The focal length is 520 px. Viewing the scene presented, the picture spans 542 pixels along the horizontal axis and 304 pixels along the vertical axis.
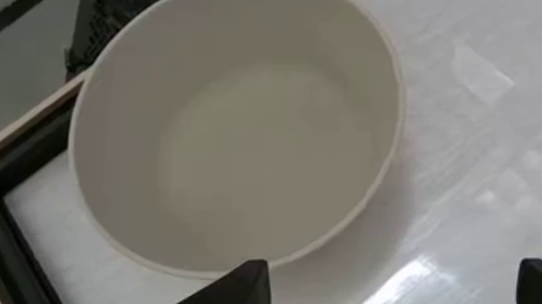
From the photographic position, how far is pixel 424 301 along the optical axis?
0.27 metres

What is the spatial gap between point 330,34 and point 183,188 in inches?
5.08

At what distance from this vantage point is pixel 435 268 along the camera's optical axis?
27.5 cm

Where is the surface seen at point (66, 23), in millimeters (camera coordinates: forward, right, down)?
(1833, -656, -415)

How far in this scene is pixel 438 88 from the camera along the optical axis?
0.32 m

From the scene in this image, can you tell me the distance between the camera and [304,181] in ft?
1.03

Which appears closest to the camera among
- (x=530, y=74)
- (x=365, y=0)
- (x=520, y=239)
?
(x=520, y=239)

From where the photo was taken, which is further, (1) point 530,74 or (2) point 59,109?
(2) point 59,109

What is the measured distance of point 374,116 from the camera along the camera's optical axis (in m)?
0.29

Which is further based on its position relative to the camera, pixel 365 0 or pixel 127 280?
pixel 365 0

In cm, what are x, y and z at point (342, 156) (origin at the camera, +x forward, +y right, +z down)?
(31.6, 4.5, 0.3)

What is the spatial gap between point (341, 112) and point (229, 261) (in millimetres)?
113

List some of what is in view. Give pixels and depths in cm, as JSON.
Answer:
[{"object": "cream-white bowl", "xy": [235, 127], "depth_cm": 34.2}]

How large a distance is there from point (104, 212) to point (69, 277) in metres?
0.09

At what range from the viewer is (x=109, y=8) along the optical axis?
34.05 inches

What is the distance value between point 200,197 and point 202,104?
0.201ft

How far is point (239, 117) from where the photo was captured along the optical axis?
13.53 inches

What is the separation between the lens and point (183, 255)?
281 millimetres
